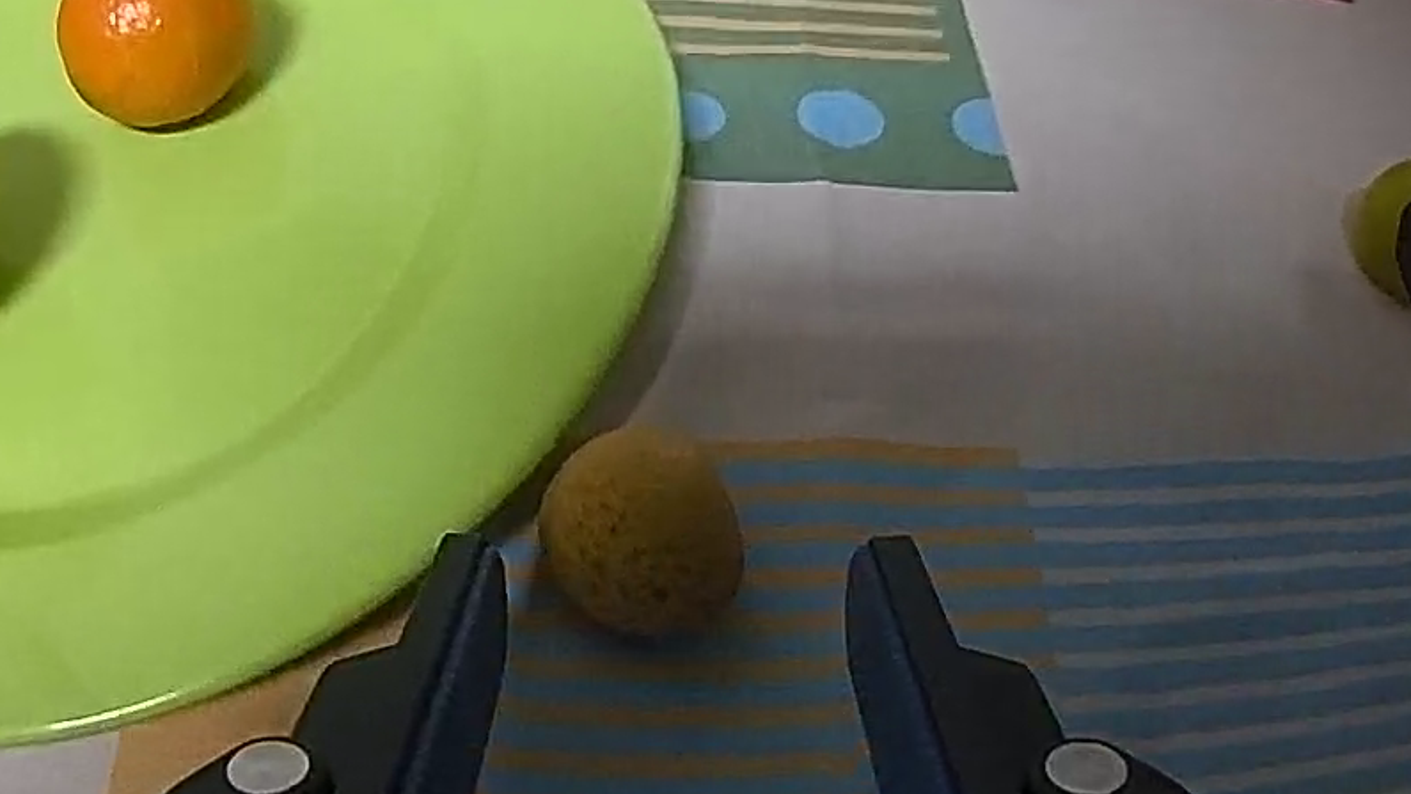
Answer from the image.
What width must the gripper clear to close on the small yellow fruit at column 643, row 542?
25 mm.

Any idea how far the green plate at column 258, row 350 is from the orange at column 158, row 6?
70 mm.

How far away from the viewer does the small yellow fruit at column 643, row 542 sit?
131 mm.

